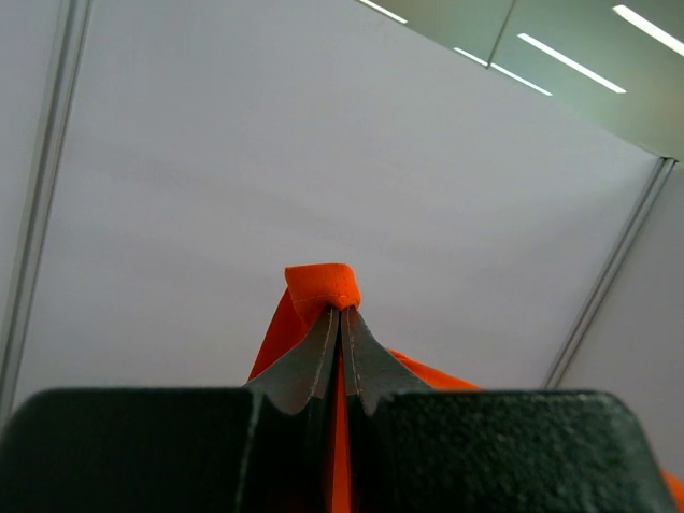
- Does the camera see the spot at (568, 139) at a greater distance than the spot at (183, 44)? Yes or no?
- yes
- What distance separates the spot at (572, 281) from the camera? A rough figure will do.
- 1.04 m
- Depth order question: does the spot at (190, 72) come after the spot at (527, 232) going away from the camera? Yes or no?
- no
- Estimate depth: the spot at (624, 167). A rough figure will do.
- 0.97 m
- Along the viewing direction, how far away is the spot at (259, 333)? A rough figure will do.
- 0.87 m
